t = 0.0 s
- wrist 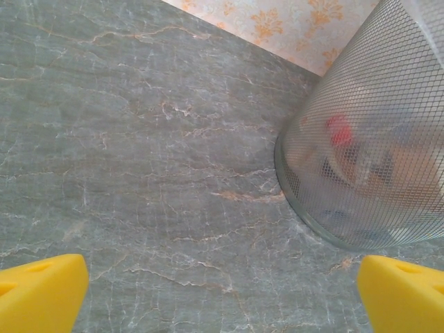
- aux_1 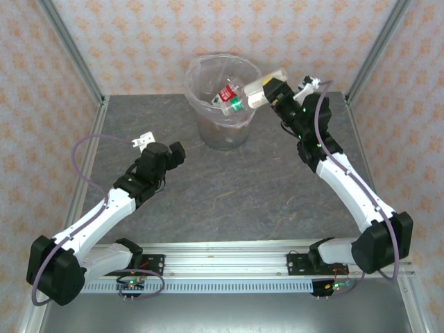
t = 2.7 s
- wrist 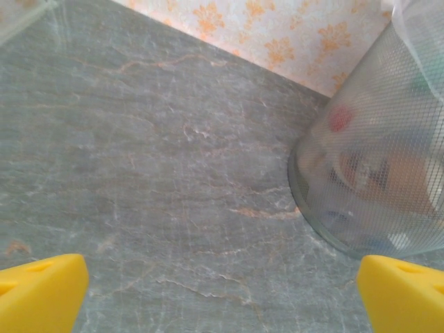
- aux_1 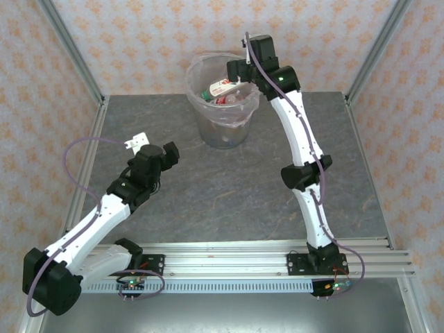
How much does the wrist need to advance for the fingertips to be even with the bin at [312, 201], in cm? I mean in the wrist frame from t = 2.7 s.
about 23.3 cm

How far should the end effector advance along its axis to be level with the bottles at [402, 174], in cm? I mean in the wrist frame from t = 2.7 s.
about 15.4 cm

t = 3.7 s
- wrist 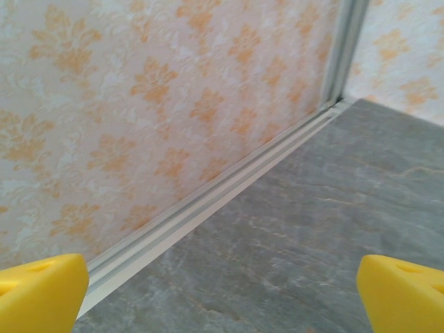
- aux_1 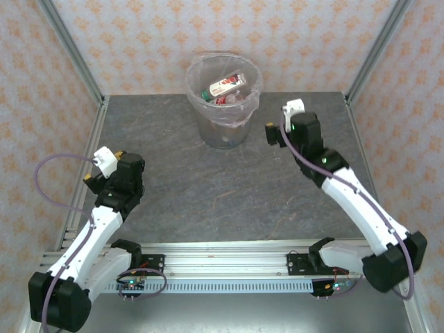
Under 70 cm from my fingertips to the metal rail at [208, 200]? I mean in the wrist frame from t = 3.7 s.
yes

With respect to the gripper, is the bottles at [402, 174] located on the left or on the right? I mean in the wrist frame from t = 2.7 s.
right

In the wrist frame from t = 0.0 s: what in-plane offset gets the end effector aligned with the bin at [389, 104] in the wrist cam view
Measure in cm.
right: 14.3 cm; up: 1.9 cm

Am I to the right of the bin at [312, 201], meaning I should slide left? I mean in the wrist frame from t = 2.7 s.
no

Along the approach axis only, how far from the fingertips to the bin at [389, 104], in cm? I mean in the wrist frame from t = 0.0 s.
about 16.7 cm

